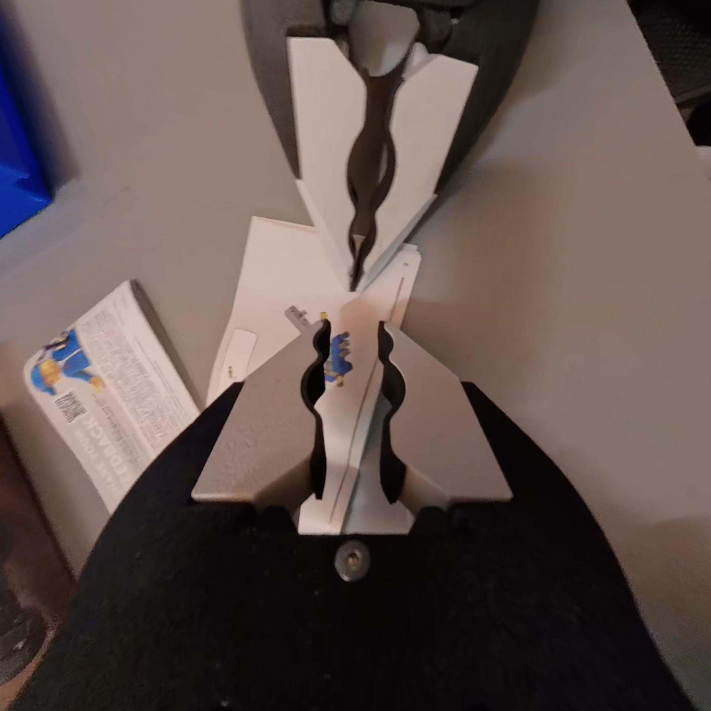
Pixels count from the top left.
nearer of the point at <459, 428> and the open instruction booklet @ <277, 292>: the point at <459, 428>
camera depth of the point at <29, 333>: 8.9 in
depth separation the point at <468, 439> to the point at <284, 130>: 1.3 in
